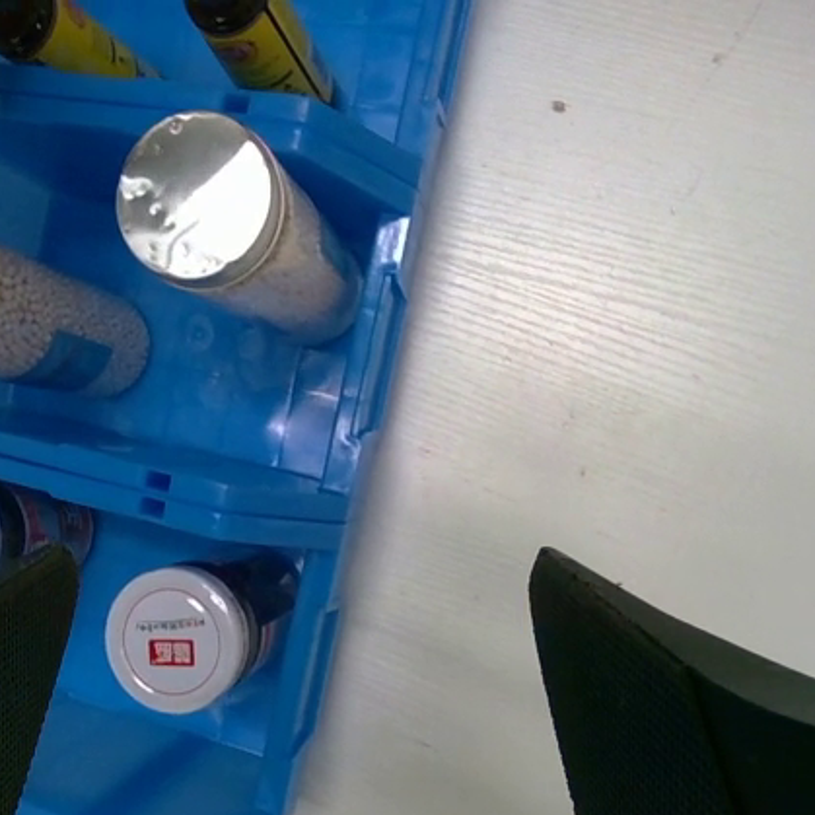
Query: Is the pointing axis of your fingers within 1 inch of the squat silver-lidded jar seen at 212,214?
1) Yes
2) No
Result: 2
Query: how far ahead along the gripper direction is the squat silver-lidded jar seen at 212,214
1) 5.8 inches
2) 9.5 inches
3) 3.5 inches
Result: 1
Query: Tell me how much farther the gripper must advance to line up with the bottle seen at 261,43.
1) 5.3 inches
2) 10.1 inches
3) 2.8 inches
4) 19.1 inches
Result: 2
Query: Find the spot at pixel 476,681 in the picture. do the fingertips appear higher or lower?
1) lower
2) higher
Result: 2
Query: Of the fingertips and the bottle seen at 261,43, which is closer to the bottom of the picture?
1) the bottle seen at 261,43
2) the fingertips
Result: 2
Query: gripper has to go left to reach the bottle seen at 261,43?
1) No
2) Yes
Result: 2
